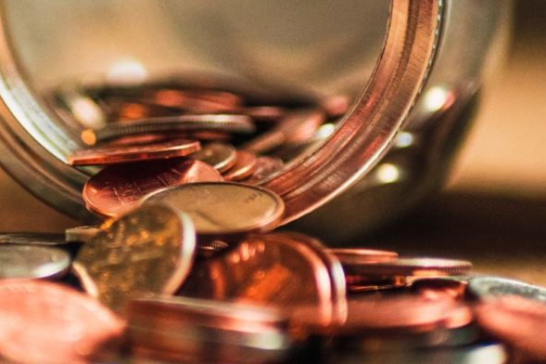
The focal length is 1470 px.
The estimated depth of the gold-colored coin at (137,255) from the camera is 19.4 centimeters.
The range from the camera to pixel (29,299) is 18.4 centimeters.
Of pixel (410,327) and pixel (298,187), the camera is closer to pixel (410,327).
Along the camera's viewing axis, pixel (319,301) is 18.2 centimeters out.
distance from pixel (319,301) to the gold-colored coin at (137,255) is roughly 2.6 centimeters
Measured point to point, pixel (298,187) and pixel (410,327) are 4.6 centimeters apart.
